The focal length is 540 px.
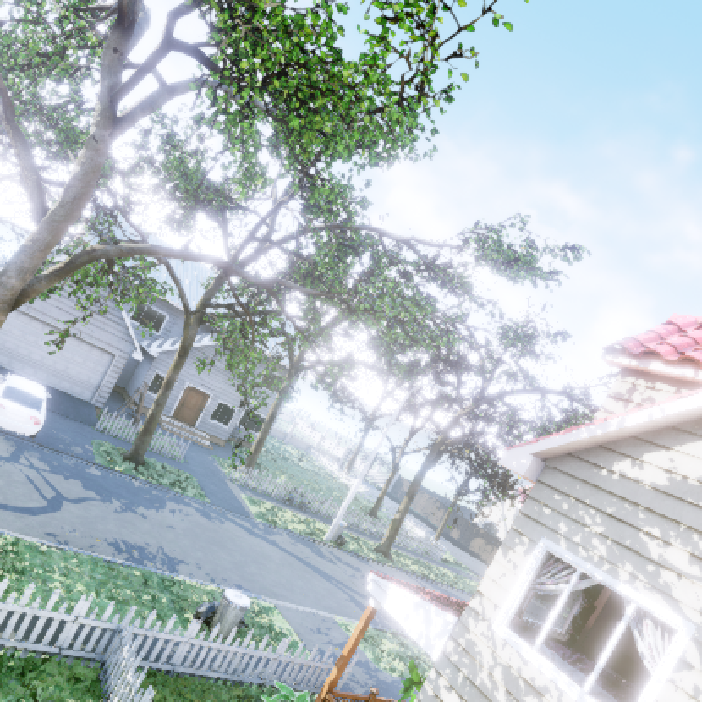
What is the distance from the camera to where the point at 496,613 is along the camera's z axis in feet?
22.4

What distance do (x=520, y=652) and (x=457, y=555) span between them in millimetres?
36391

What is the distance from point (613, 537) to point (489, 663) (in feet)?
7.45

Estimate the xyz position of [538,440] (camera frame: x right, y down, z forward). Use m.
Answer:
(2.59, 1.29, 7.43)

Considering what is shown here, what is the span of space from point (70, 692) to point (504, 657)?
21.2 feet

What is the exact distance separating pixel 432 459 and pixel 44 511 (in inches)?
742

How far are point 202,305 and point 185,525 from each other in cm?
832

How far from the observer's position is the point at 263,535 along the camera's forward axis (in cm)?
2038

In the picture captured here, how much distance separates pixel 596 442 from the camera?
6.95 meters

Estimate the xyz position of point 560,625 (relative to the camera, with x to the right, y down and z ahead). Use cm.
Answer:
(1401, 1842, 3413)

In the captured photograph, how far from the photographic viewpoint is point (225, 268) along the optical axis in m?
11.5

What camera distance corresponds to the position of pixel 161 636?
8.80 metres

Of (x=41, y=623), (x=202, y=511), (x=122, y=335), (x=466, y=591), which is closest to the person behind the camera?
(x=41, y=623)

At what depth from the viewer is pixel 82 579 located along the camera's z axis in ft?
35.7

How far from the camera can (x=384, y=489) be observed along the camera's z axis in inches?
1403

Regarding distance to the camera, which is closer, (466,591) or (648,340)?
(648,340)

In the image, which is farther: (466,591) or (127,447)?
(466,591)

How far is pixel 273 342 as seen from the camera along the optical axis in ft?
121

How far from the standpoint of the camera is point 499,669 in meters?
6.40

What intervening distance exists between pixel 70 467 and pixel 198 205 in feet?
35.3

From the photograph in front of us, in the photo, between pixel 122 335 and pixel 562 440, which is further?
pixel 122 335

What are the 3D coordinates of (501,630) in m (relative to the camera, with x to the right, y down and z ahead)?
(1.97, 3.67, 6.66)

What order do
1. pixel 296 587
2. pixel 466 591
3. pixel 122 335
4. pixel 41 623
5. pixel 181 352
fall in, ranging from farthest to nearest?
pixel 466 591 → pixel 122 335 → pixel 181 352 → pixel 296 587 → pixel 41 623
